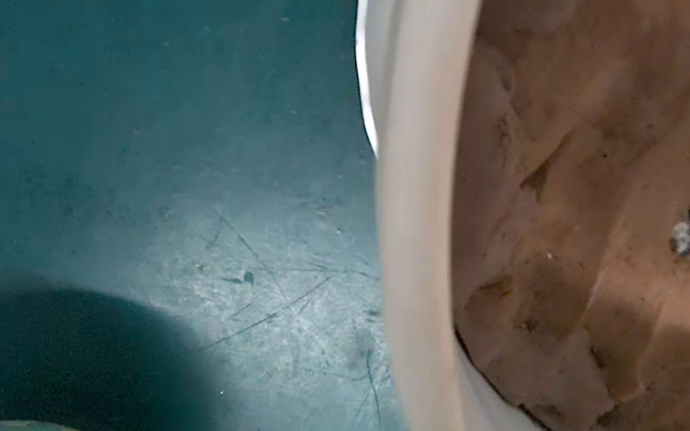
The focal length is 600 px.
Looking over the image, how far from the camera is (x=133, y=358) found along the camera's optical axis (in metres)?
0.265

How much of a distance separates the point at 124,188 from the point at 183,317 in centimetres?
5.0

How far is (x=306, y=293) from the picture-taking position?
0.825 feet

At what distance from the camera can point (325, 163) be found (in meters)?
0.237

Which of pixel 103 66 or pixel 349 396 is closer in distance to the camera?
pixel 103 66

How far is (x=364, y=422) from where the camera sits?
26.6 centimetres

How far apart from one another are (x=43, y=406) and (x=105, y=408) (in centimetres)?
2.2

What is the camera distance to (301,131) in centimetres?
23.5

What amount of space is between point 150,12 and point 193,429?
15.3 cm

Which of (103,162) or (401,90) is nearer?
(401,90)

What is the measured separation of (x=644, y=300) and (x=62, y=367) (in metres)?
0.229

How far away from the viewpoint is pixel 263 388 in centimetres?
26.4

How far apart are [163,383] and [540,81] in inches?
8.26

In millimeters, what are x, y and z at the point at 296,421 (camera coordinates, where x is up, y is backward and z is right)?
(-83, -268, -19)

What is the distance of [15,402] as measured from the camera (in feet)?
0.900

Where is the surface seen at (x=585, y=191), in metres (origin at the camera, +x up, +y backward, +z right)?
(0.005, -0.116, 0.049)

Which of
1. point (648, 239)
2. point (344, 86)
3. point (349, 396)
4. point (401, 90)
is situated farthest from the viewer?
point (349, 396)

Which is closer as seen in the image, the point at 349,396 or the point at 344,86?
the point at 344,86

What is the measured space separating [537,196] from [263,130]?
13.8cm

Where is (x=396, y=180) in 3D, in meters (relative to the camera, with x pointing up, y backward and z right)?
(0.003, -0.064, 0.006)

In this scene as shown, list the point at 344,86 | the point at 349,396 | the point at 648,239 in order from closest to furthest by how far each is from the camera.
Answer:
the point at 648,239 < the point at 344,86 < the point at 349,396

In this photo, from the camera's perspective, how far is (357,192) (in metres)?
0.239

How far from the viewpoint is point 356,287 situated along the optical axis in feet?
0.815
